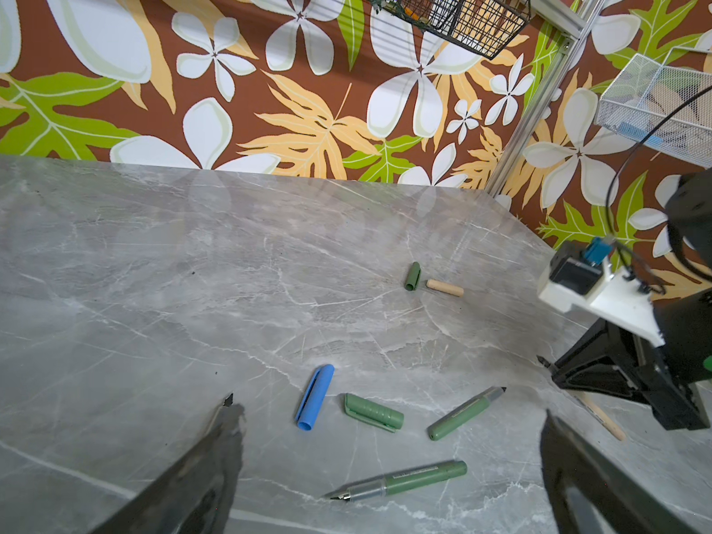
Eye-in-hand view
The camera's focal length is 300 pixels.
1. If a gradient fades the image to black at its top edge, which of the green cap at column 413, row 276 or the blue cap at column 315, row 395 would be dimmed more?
the green cap
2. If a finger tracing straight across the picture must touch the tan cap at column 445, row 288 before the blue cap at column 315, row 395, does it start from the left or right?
right
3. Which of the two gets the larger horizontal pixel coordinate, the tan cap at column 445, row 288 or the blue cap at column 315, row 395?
the tan cap
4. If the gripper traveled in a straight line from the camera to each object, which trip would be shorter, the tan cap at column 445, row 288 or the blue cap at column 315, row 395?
the blue cap
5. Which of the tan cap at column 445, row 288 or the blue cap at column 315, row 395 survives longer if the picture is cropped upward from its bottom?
the tan cap
